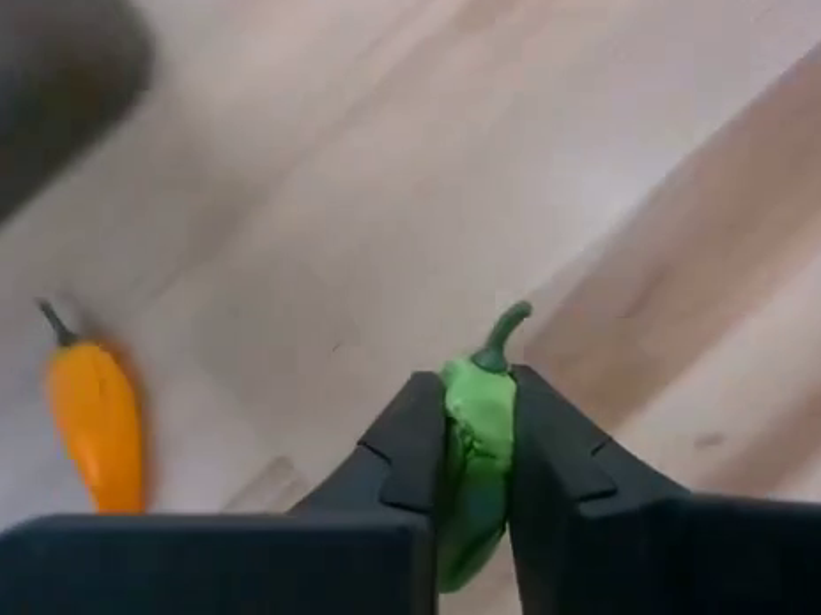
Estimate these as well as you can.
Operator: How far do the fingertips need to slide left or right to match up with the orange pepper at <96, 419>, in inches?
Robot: 3.5 left
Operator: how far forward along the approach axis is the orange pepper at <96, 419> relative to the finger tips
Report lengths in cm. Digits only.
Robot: 2.5
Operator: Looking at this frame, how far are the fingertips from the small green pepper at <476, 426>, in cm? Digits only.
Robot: 2.5
